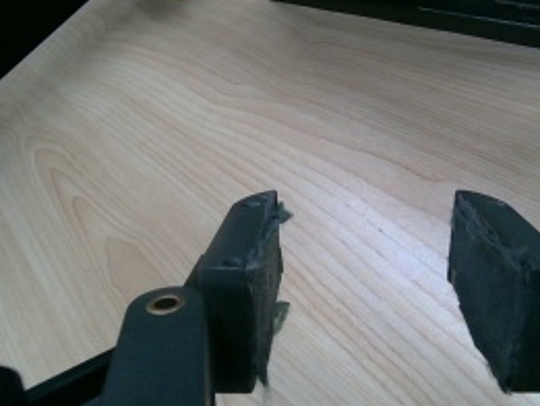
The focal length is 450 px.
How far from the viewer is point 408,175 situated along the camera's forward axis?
0.20 metres

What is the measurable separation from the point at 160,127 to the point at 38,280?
122 mm

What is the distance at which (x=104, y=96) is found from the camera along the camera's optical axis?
380 millimetres

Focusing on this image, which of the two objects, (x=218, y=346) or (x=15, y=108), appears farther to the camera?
(x=15, y=108)

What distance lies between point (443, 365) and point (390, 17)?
20.5cm

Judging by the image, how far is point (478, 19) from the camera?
0.22m

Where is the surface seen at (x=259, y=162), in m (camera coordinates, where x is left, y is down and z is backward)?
(0.005, -0.023, -0.255)

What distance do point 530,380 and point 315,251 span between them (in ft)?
0.45

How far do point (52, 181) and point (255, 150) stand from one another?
0.563 ft

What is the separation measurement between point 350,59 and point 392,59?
27mm

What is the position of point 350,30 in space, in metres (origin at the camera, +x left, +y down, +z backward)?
(-0.052, -0.110, -0.281)

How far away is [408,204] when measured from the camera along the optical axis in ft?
0.64

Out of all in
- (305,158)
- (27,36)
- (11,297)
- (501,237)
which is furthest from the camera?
(27,36)

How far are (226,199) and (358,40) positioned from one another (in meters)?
0.13

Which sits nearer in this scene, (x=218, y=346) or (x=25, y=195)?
(x=218, y=346)

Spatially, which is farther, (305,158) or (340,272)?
(305,158)

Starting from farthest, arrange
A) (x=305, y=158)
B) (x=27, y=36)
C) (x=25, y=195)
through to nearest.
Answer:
1. (x=27, y=36)
2. (x=25, y=195)
3. (x=305, y=158)

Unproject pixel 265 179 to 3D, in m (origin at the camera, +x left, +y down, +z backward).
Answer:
(0.001, -0.013, -0.246)

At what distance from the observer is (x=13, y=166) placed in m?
0.39

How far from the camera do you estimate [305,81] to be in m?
0.27

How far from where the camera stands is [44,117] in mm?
410

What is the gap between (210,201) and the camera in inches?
10.15

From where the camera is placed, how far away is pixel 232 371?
76mm
